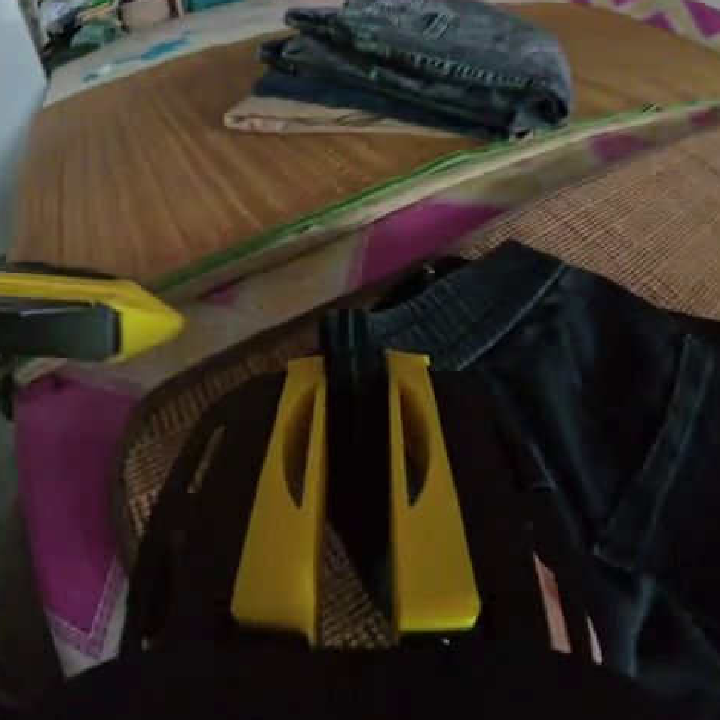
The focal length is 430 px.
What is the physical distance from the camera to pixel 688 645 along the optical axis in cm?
18.2

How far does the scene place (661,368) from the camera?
301 mm

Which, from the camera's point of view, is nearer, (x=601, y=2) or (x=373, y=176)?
(x=373, y=176)

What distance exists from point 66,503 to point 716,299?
25.39 inches

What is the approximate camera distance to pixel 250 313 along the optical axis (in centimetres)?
40.7

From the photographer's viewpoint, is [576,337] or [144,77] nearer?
[576,337]

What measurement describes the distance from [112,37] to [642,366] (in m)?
2.725

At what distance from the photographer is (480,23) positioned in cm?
54.8

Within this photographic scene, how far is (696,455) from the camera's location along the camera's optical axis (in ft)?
0.843

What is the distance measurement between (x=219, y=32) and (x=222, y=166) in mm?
1210

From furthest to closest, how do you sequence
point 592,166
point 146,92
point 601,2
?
point 601,2, point 146,92, point 592,166

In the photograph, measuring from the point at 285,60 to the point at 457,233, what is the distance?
0.388 m

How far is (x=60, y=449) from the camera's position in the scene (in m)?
0.327

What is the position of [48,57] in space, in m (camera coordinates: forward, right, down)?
(1.537, -1.587, -1.533)

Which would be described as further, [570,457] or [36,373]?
[36,373]

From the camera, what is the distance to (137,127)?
0.708 metres

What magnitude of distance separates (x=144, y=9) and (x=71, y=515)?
2920 mm

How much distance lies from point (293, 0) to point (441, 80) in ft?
5.958

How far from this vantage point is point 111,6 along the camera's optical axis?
1811mm

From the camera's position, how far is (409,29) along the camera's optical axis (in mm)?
514

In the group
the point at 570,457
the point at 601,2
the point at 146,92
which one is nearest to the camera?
the point at 570,457

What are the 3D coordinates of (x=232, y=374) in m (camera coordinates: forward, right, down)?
(0.344, -0.104, 0.012)

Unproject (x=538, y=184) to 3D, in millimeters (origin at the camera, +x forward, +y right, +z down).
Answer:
(492, 224, -219)
